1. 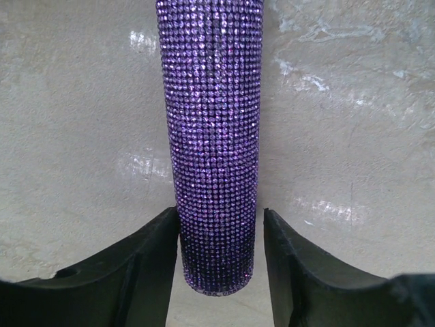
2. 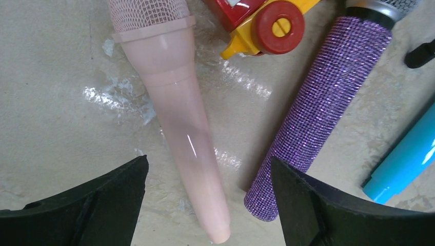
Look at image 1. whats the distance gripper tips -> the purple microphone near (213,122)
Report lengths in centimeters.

The purple microphone near (213,122) sits 5.7 cm from the gripper's fingertips.

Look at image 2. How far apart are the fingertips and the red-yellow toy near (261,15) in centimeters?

The distance separating the red-yellow toy near (261,15) from the fingertips is 9.3 cm.

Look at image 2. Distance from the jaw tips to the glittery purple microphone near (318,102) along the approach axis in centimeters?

The approach-axis offset between the TCP and the glittery purple microphone near (318,102) is 4.3 cm.

